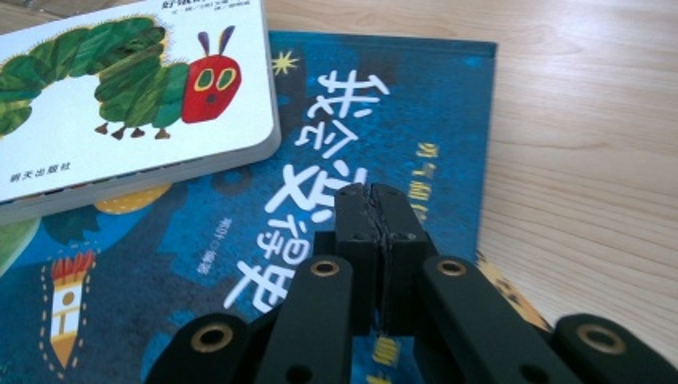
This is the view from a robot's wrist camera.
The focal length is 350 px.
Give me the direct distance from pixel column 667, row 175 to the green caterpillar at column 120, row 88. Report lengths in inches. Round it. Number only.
10
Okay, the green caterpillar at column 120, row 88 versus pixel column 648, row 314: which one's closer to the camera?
pixel column 648, row 314
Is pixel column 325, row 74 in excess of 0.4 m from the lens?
nope
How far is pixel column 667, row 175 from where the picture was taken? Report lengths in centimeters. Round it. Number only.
15
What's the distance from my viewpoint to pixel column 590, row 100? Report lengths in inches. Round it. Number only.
7
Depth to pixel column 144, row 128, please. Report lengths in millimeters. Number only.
146
